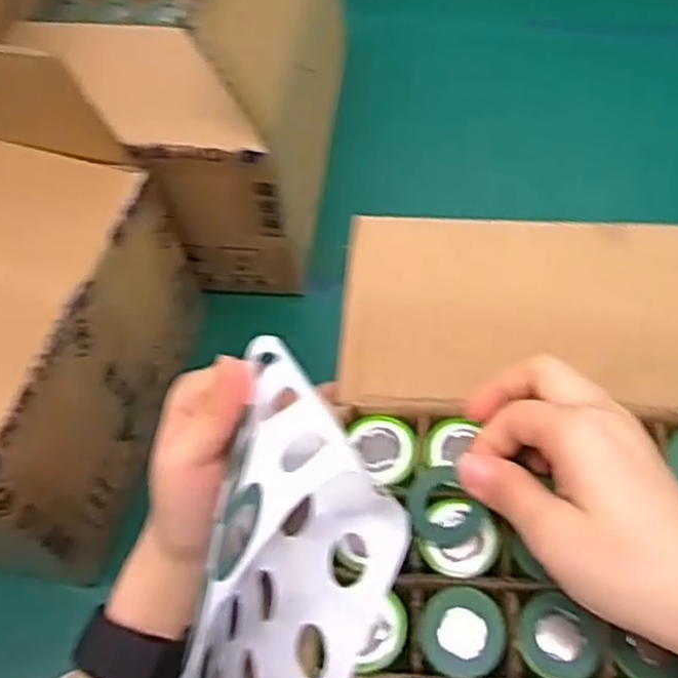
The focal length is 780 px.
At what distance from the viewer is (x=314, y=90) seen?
59.4cm

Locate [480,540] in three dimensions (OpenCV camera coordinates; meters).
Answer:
(0.060, 0.083, 0.337)

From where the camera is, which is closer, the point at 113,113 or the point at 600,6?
the point at 113,113

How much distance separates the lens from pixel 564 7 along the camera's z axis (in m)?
0.81

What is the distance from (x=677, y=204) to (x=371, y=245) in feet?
1.52

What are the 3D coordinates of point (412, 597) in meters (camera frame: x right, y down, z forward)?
(0.031, 0.102, 0.329)

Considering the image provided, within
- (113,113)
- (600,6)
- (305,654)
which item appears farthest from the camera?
(600,6)

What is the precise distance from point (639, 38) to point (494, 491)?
0.66m

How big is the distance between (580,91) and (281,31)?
0.42 metres

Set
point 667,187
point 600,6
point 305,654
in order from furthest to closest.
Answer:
1. point 600,6
2. point 667,187
3. point 305,654

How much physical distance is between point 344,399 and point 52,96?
0.691 feet

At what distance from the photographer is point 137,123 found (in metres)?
0.47

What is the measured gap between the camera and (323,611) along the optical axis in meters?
0.29

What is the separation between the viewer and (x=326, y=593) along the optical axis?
293 mm

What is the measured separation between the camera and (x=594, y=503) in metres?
0.27

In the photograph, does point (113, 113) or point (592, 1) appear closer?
point (113, 113)

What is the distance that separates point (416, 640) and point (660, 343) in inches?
6.74

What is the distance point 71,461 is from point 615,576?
0.29 m

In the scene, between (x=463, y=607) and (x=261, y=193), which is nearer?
(x=463, y=607)

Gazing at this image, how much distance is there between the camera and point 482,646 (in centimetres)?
31.7

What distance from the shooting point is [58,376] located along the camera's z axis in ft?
1.35

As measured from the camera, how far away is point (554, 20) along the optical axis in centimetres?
80.1

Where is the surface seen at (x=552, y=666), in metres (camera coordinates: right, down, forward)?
(0.083, 0.125, 0.311)
